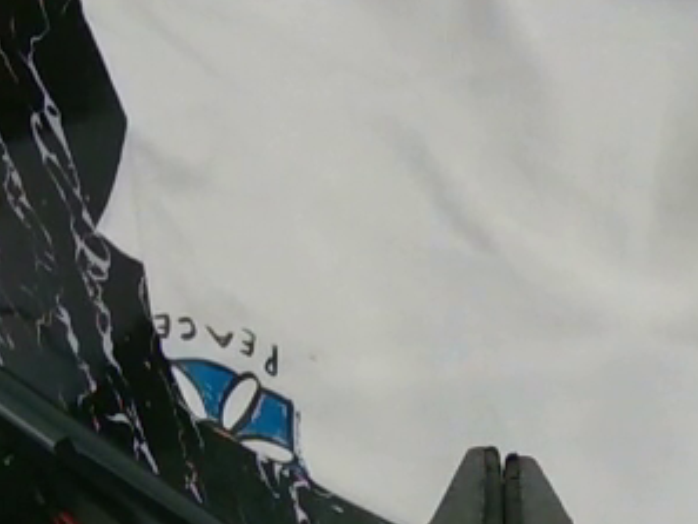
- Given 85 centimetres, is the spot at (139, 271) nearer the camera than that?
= Yep
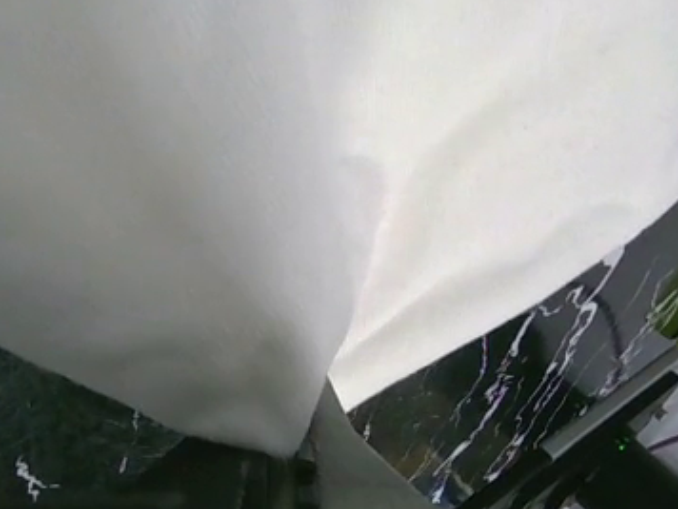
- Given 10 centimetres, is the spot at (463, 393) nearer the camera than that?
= Nope
